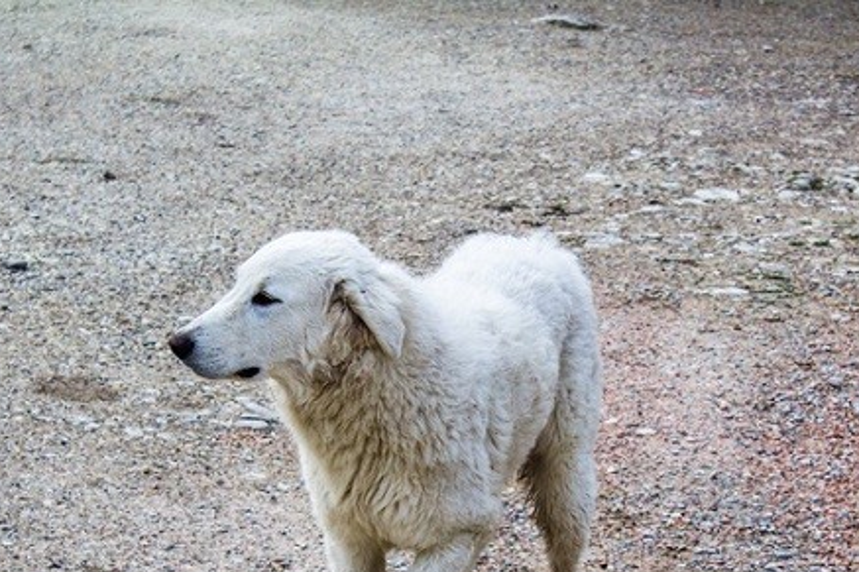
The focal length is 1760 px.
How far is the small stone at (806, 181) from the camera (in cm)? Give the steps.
Endpoints: (787, 182), (825, 182)
Actual size ≈ 23.7 cm
Apparent size = 825 - 787 = 38 px
Distance from the camera = focal length × actual size / apparent size = 1760 × 23.7 / 38 = 1097.7 cm
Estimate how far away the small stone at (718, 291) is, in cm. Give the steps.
Endpoints: (695, 291), (748, 291)
Actual size ≈ 29.1 cm
Apparent size = 748 - 695 = 53 px
Distance from the camera = focal length × actual size / apparent size = 1760 × 29.1 / 53 = 966.3 cm
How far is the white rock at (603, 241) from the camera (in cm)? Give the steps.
Endpoints: (585, 241), (623, 241)
Actual size ≈ 22.6 cm
Apparent size = 623 - 585 = 38 px
Distance from the camera = focal length × actual size / apparent size = 1760 × 22.6 / 38 = 1046.7 cm
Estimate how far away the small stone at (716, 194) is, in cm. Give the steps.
Endpoints: (693, 195), (740, 195)
Actual size ≈ 29.6 cm
Apparent size = 740 - 693 = 47 px
Distance from the camera = focal length × actual size / apparent size = 1760 × 29.6 / 47 = 1108.4 cm
